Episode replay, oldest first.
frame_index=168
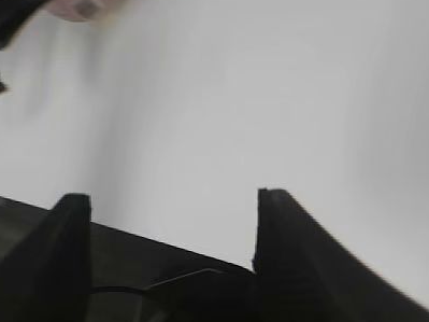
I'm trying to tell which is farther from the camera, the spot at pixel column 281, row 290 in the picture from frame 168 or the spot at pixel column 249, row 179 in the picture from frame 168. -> The spot at pixel column 249, row 179 in the picture from frame 168
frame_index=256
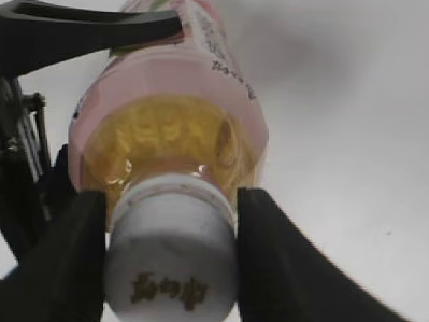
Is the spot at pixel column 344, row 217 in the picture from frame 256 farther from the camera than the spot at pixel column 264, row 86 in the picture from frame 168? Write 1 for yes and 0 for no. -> 0
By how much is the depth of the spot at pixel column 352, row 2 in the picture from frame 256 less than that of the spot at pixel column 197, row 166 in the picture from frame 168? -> 13.3 centimetres
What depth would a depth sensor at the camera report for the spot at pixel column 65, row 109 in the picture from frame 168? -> 49.2 centimetres
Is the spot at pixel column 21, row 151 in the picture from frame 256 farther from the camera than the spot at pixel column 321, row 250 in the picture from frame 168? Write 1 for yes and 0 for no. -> 1
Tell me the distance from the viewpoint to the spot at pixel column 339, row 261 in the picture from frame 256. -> 32.0 centimetres
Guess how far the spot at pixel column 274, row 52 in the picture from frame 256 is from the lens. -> 32.5 centimetres
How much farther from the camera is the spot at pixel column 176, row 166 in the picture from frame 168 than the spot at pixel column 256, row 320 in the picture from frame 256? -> 34.6 centimetres
